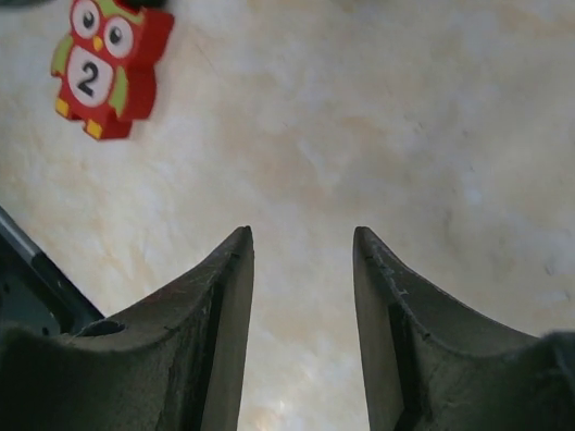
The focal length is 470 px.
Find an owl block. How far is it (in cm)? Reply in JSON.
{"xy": [110, 50], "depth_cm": 21.9}
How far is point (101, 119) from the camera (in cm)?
22.7
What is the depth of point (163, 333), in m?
0.07
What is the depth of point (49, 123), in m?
0.27
